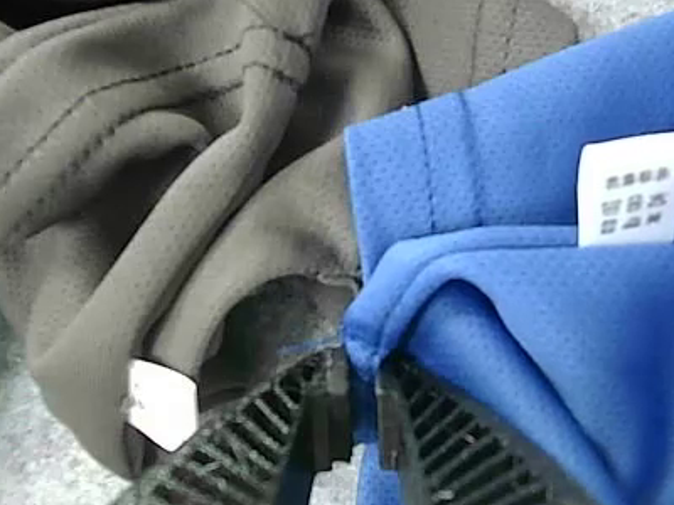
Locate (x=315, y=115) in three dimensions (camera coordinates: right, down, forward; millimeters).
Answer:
(-4, -23, 128)

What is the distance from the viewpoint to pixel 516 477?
0.279ft

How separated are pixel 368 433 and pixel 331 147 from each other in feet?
0.146

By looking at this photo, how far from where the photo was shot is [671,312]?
4.10 inches

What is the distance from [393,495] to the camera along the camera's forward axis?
0.115m

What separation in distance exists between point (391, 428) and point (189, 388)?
33 millimetres

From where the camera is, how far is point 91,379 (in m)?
0.120

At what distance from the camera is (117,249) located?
12.6 cm

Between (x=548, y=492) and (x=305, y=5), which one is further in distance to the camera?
(x=305, y=5)

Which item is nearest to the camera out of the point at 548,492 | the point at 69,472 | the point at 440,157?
the point at 548,492

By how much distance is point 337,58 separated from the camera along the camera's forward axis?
12.9cm

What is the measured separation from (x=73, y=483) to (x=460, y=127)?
4.04 inches

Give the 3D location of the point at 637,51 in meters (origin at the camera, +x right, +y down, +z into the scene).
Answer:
(0.045, -0.030, 0.113)

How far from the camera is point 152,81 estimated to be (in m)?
0.127

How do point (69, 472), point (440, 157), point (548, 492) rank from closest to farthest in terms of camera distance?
1. point (548, 492)
2. point (440, 157)
3. point (69, 472)

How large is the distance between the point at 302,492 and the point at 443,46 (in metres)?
0.076

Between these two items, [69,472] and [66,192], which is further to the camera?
[69,472]

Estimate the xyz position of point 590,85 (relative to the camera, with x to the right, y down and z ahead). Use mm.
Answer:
(38, -25, 111)

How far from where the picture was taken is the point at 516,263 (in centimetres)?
10.2

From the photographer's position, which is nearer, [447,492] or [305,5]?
[447,492]

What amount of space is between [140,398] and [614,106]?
0.278 feet

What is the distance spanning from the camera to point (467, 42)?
0.421 ft

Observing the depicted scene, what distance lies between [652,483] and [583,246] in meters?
0.036
